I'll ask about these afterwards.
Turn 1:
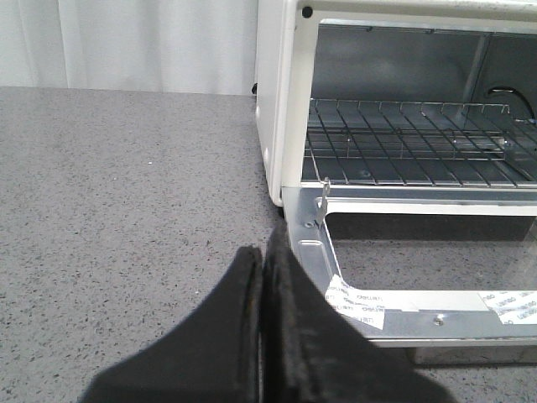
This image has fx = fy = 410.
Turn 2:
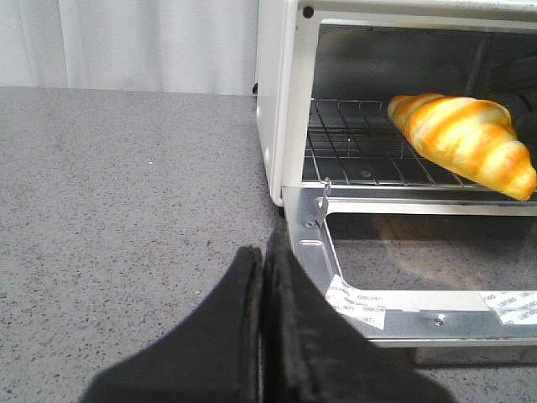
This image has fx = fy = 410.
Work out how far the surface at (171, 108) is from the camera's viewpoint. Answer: 0.648 m
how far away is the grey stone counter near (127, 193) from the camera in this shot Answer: 0.423 m
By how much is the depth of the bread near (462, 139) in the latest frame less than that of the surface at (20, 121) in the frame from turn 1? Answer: 0.246 m
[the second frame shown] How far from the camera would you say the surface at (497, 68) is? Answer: 0.316 m
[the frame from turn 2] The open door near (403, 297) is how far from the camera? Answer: 0.268 m
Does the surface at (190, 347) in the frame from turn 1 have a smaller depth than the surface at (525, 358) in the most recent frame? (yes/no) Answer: yes
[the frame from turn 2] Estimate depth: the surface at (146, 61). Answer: 0.689 m
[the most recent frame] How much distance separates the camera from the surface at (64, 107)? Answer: 0.623 m
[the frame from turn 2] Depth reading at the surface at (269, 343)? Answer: 0.091 m
